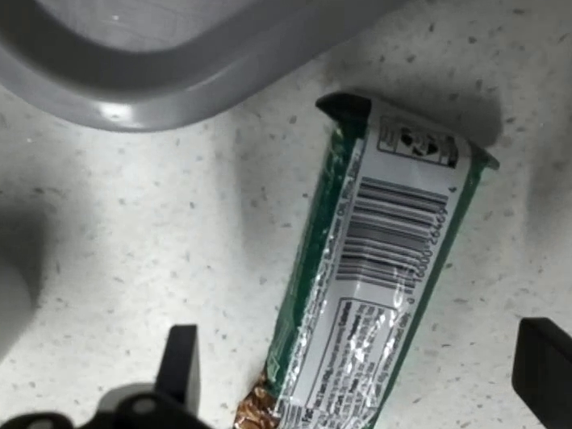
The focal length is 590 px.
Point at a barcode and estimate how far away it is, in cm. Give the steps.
Position in the image: (397, 221)
Edge pixels: (381, 285), (405, 187)
Apparent size = √((405 - 381)² + (285 - 187)²) = 101 px
Physical size ≈ 3.1 cm
Depth = focal length · physical size / apparent size = 590 · 3.1 / 101 = 18.1 cm
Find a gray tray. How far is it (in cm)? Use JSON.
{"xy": [128, 61], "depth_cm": 17.2}
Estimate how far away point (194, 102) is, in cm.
16.4
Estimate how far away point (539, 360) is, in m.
0.147
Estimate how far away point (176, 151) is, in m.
0.188
